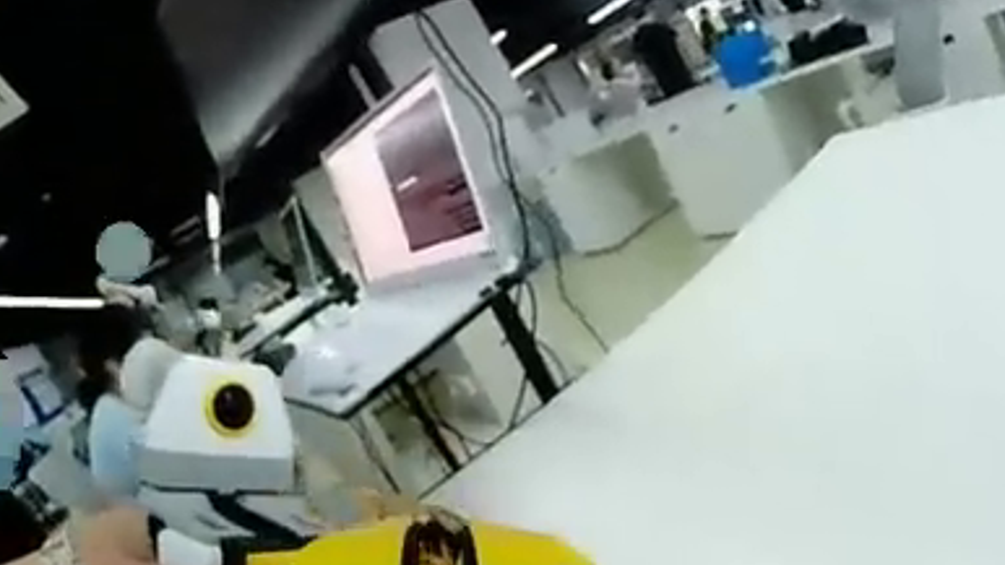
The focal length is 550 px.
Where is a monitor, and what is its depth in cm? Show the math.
Pixel: (407, 186)
Endpoints: (378, 108), (435, 272)
Apparent size = sqrt((435 - 378)^2 + (272 - 108)^2) = 174 px
Actual size: about 22.9 cm
Distance = focal length * actual size / apparent size = 550 * 22.9 / 174 = 72.4 cm
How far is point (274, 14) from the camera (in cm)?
57.7
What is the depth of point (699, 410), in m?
0.401
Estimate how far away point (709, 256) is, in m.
2.552
